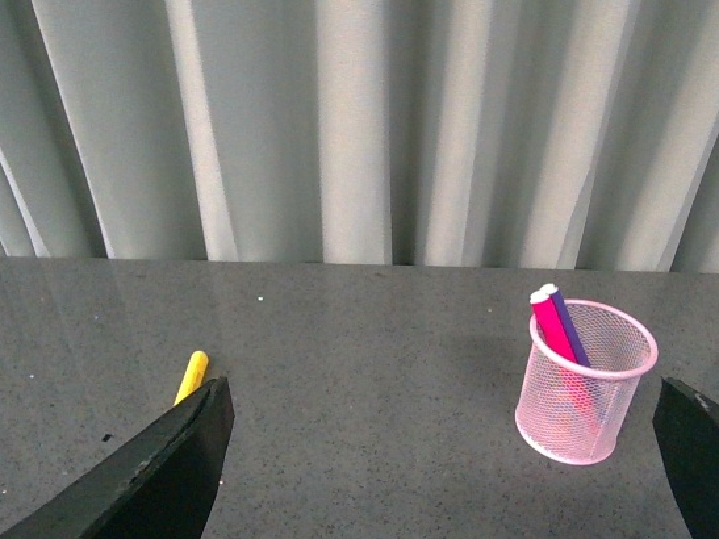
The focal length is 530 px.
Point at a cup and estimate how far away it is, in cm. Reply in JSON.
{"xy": [586, 381], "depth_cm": 35.4}
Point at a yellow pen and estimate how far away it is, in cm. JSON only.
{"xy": [191, 377], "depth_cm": 45.6}
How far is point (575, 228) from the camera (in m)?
0.63
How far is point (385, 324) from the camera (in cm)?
55.7
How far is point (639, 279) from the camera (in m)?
0.66
